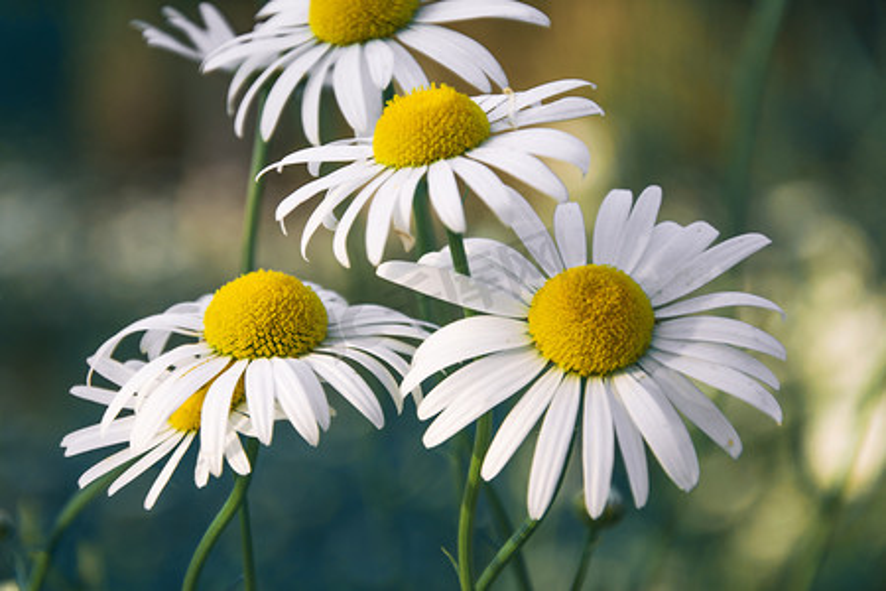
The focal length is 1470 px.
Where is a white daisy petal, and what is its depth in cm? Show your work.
Pixel: (451, 288)
Endpoints: (379, 266), (524, 310)
Size in pixels = √((524 − 379)² + (310 − 266)²) = 152 px
Actual size ≈ 2.1 cm
Depth = focal length × actual size ÷ size in pixels = 1470 × 2.1 ÷ 152 = 20.3 cm
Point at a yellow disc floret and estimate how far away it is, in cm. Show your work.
Pixel: (591, 320)
Endpoints: (530, 318), (654, 322)
Size in pixels = √((654 − 530)² + (322 − 318)²) = 124 px
Actual size ≈ 1.7 cm
Depth = focal length × actual size ÷ size in pixels = 1470 × 1.7 ÷ 124 = 20.2 cm
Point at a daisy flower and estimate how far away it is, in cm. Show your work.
Pixel: (595, 345)
Endpoints: (418, 349), (780, 345)
Size in pixels = √((780 − 418)² + (349 − 345)²) = 362 px
Actual size ≈ 4.9 cm
Depth = focal length × actual size ÷ size in pixels = 1470 × 4.9 ÷ 362 = 19.9 cm
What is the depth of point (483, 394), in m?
0.20
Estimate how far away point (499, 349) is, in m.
0.20
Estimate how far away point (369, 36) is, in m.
0.25
